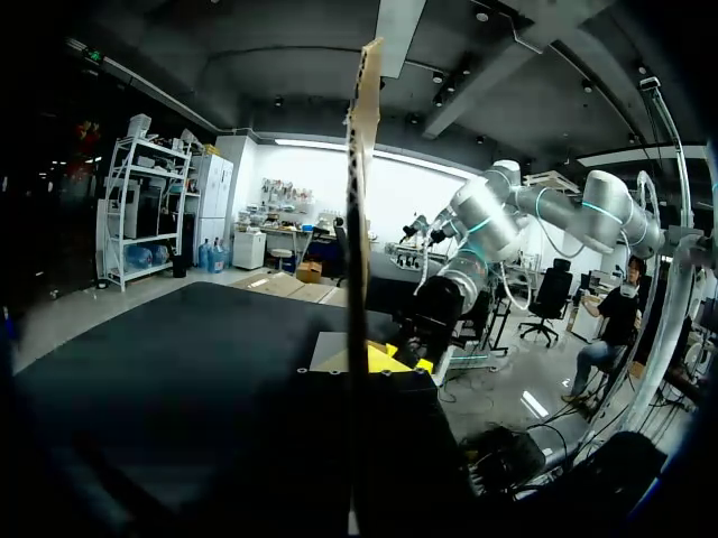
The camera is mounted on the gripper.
the surface at (174,215) distance from viewpoint ... 2.6 metres
the surface at (477,447) camera depth ... 0.8 metres
depth at the surface at (532,165) ... 4.0 metres
the surface at (159,277) z distance from camera ... 2.4 metres
the surface at (530,164) depth ... 4.1 metres
